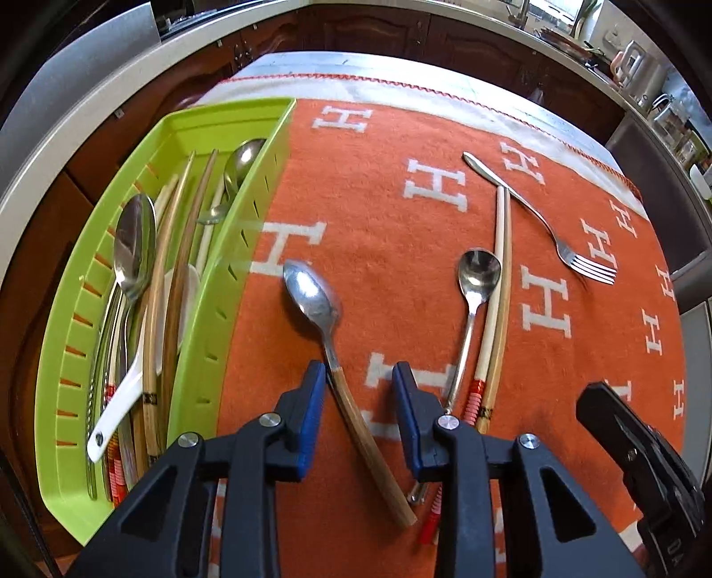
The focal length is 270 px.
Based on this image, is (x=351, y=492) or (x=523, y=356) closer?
(x=351, y=492)

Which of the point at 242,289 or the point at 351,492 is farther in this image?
the point at 242,289

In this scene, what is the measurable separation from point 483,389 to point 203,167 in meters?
0.249

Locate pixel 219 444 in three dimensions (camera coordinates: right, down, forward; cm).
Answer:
(-4.0, 4.2, 6.7)

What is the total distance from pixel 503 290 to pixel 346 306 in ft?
0.297

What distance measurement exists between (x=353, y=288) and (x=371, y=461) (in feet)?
0.289

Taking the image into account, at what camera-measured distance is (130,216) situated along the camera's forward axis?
123mm

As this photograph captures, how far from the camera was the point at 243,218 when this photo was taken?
12.4 centimetres

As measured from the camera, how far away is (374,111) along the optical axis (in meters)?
0.216

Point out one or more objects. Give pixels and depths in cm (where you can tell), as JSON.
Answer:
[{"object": "green slotted tray", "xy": [232, 276], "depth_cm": 12.4}, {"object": "small metal spoon", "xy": [474, 284], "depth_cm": 14.3}, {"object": "fork", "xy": [567, 253], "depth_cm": 16.4}, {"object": "wooden-handled spoon", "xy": [310, 295], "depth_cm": 13.5}, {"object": "orange blanket", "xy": [400, 276], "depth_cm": 15.1}, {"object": "white ceramic spoon", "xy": [119, 408]}]

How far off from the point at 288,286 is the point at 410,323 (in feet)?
0.215

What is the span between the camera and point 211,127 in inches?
6.52

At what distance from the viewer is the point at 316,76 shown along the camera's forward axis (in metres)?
0.249

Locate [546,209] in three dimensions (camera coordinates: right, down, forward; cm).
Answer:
(16.5, -8.0, 18.3)

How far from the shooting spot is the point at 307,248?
0.508 ft

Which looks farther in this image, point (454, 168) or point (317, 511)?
point (454, 168)

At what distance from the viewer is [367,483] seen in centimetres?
11.0

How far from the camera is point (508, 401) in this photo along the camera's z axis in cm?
12.6
